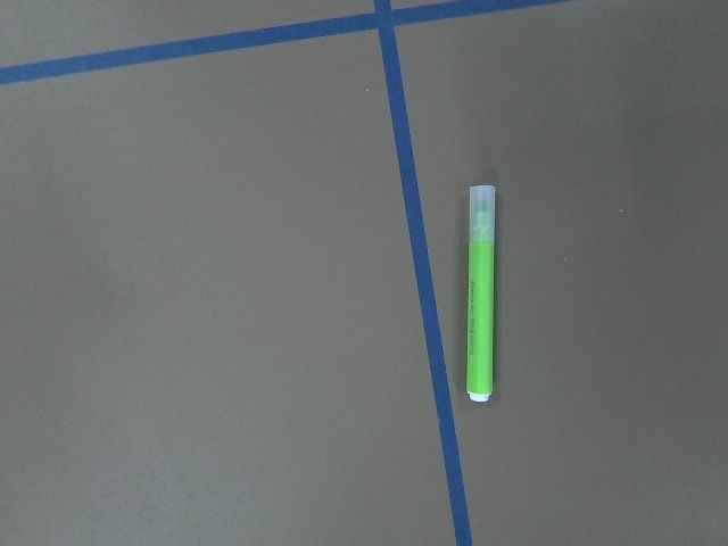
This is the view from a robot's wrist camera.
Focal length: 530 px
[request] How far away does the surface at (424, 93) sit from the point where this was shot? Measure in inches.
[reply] approx. 13.2 inches
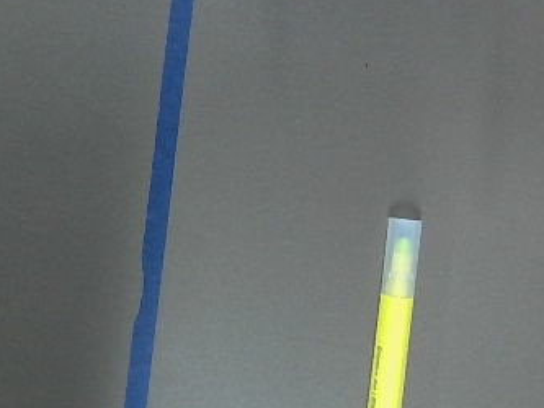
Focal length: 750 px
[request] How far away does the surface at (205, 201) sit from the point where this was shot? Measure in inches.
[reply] approx. 13.8 inches
